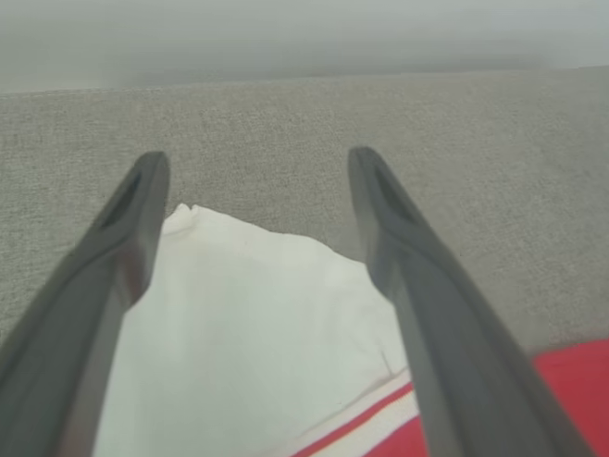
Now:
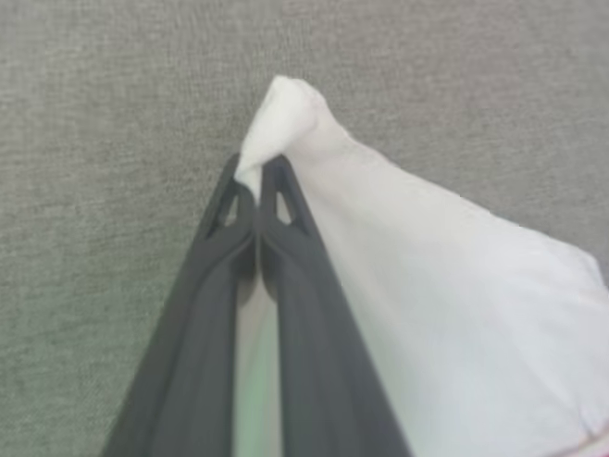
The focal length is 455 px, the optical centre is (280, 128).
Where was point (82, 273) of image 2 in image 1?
hidden
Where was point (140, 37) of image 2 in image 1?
[117, 154]
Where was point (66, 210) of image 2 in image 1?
[68, 249]
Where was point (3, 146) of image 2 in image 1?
[31, 214]
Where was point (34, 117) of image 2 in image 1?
[51, 197]
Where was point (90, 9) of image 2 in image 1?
[88, 140]
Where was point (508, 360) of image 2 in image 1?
[342, 331]
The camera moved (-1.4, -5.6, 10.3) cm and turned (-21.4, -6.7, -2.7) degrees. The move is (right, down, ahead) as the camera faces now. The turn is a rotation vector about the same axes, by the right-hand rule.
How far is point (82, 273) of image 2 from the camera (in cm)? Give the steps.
Same point in image 1: hidden, so can't triangulate
Estimated depth ~ 12.9 cm
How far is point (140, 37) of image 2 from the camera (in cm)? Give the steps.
Same point in image 1: (117, 154)
Lens distortion: small
Corrected for the turn = (117, 154) rotated by (21.4, 6.7, 2.7) degrees = (172, -26)
Parallax in y = -26 - 37 = -63 px
Pixels from centre = -26 - 128 = -154 px
Depth = (focal length * move down - pixels from centre * move ahead) / parallax = (455 * (-5.6) - (-154) * 10.3) / (-63) = (-2548 - (-1586.2)) / (-63) = -961.8 / (-63) = 15.3 cm
